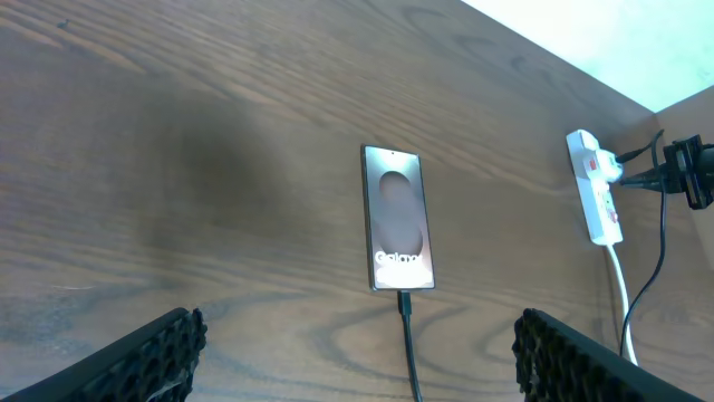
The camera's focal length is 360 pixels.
Query: Would a move to the left bring the gripper in line with the phone at pixel column 397, row 218? Return a boolean.
Result: False
Query: How far is it, along the gripper's heading, from the fingertips to the phone at pixel column 397, row 218, in centimeters? Use a full sentence.
Result: The gripper's remaining advance to be level with the phone at pixel column 397, row 218 is 28.1 cm.
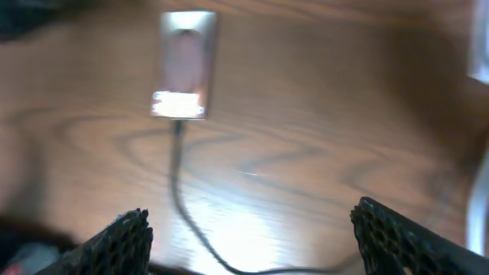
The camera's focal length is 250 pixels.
Query: Would a move to the left bring the gripper in line with the phone at pixel column 186, row 65? Return a boolean.
Result: True
Query: How far is it, along the gripper's heading, from the fingertips to the phone at pixel column 186, row 65, in centimeters? Use a full sentence.
Result: The gripper's remaining advance to be level with the phone at pixel column 186, row 65 is 30.0 cm.
